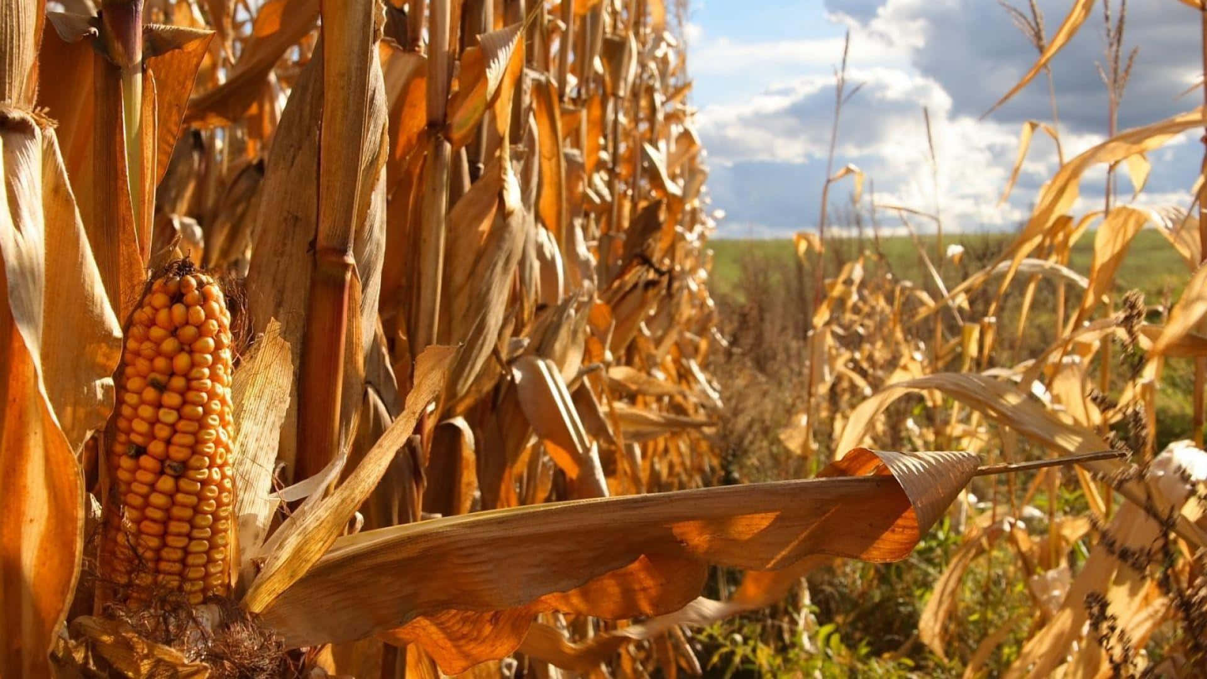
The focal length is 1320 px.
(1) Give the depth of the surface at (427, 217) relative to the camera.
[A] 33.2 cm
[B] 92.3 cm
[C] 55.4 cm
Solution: B
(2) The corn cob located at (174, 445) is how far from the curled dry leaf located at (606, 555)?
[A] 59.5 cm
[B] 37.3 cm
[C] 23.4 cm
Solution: C
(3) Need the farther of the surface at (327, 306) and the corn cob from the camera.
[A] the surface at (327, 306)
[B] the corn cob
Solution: A
